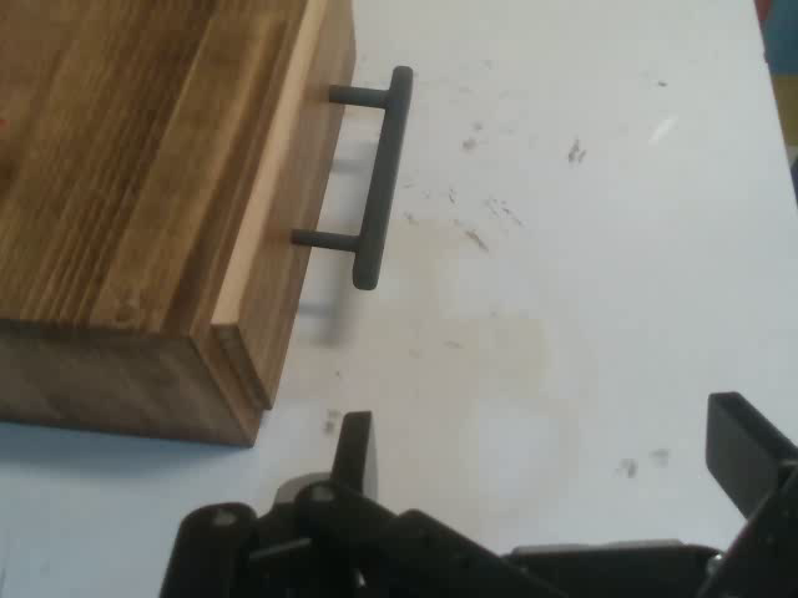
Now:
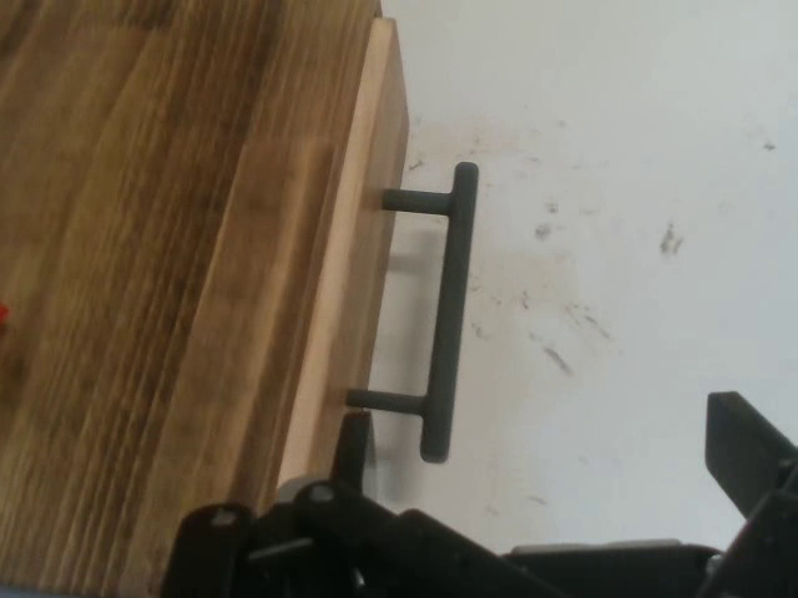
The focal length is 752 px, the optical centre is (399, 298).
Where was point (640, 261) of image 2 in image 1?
[549, 166]
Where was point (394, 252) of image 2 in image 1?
[338, 156]
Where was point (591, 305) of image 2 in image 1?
[507, 199]
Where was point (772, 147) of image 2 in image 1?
[664, 84]
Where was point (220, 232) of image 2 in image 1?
[187, 78]
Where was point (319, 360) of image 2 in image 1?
[269, 176]
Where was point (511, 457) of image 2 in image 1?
[434, 312]
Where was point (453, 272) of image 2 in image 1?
[387, 145]
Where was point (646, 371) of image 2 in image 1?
[551, 248]
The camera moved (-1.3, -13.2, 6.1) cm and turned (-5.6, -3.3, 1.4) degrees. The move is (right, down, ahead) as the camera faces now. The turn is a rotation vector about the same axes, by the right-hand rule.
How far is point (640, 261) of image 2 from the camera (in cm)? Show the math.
Same point in image 1: (549, 166)
Lens distortion: small
Corrected for the turn = (549, 166) rotated by (5.6, 3.3, -1.4) degrees = (594, 82)
Shift in y = 82 - 261 = -179 px
Pixels from centre = 82 - 298 = -216 px
Depth = (focal length * move down - pixels from centre * move ahead) / shift = (752 * (-13.2) - (-216) * 6.1) / (-179) = (-9926.4 - (-1317.6)) / (-179) = -8608.8 / (-179) = 48.1 cm
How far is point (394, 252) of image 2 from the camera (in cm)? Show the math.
Same point in image 1: (338, 156)
Lens distortion: small
Corrected for the turn = (338, 156) rotated by (5.6, 3.3, -1.4) degrees = (376, 80)
Shift in y = 80 - 252 = -172 px
Pixels from centre = 80 - 298 = -218 px
Depth = (focal length * move down - pixels from centre * move ahead) / shift = (752 * (-13.2) - (-218) * 6.1) / (-172) = (-9926.4 - (-1329.8)) / (-172) = -8596.6 / (-172) = 50.0 cm
